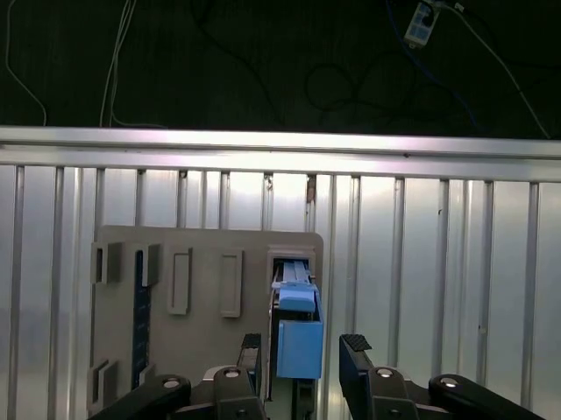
Find out if the spot at pixel (352,24) is farther than 250 cm from the camera
Reply YES or NO.
NO
whether the spot at pixel (387,160) is farther from the viewer than the spot at pixel (530,78)
Reply YES or NO.
NO
Give me the depth of the spot at pixel (238,204). Tell me briefly.
Around 32.2 cm.
what depth is the spot at pixel (239,261) at
Answer in a sentence.
The spot at pixel (239,261) sits about 30.4 cm away.
